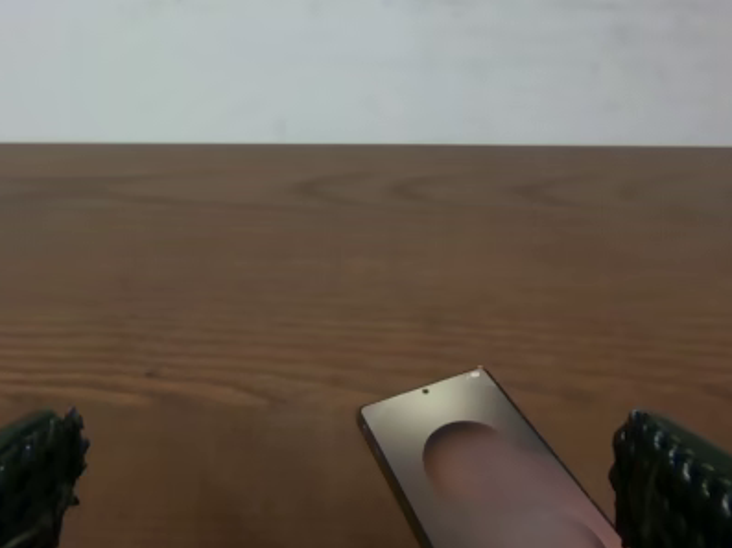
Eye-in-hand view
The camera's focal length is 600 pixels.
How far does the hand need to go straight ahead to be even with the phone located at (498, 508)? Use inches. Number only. 4.3
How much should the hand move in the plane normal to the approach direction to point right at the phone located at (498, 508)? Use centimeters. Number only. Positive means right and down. 6.5, 14.8
